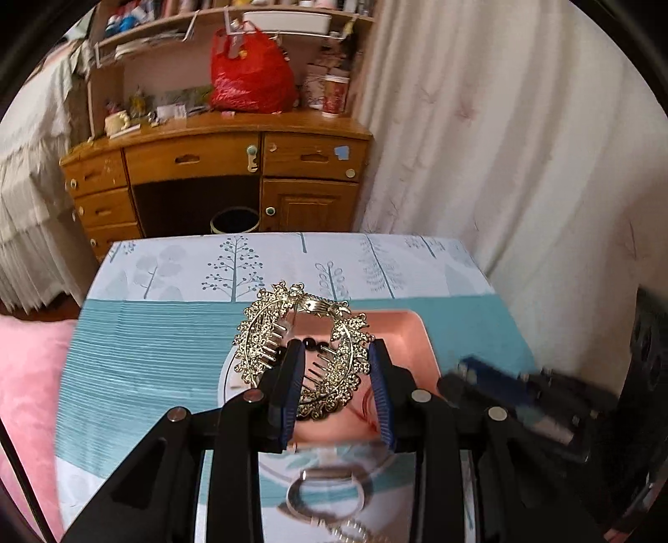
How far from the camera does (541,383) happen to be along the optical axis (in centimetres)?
11.5

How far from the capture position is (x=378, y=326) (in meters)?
0.281

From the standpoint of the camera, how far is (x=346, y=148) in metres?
0.732

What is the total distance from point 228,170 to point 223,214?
16.90 inches

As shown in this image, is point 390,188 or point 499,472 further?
point 390,188

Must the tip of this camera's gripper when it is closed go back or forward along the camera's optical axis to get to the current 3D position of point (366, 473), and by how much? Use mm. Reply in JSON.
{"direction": "forward", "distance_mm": 57}

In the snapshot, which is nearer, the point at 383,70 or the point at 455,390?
the point at 455,390

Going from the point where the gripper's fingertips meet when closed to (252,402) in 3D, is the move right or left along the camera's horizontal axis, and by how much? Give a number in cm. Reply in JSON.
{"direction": "left", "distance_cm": 2.6}

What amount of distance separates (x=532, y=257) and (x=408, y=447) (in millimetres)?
407

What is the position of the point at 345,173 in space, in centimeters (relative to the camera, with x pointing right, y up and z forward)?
(4.2, 36.5, 79.8)

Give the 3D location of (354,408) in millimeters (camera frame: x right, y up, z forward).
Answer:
(21, -121, 227)

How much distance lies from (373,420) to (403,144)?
0.625m

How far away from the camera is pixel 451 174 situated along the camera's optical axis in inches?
18.82

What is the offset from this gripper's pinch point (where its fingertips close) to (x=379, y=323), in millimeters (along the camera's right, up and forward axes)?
(52, -9, 146)

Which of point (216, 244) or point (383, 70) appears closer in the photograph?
point (216, 244)

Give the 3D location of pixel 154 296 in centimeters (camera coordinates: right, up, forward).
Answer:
(-23.1, -1.7, 27.4)

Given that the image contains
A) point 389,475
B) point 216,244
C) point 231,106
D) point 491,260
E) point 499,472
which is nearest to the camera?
point 499,472

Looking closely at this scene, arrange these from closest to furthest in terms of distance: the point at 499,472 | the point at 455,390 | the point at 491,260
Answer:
the point at 499,472, the point at 455,390, the point at 491,260

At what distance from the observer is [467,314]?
1.123 ft

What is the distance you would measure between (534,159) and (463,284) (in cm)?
24.9

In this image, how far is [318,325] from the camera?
0.880 feet

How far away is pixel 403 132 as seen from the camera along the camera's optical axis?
22.40 inches

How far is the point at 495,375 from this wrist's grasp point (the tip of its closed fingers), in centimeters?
10.7

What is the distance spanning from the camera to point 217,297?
0.962 feet

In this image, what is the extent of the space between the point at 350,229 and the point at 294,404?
0.923 metres

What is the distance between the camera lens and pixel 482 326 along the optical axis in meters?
0.330

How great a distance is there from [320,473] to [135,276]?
339mm
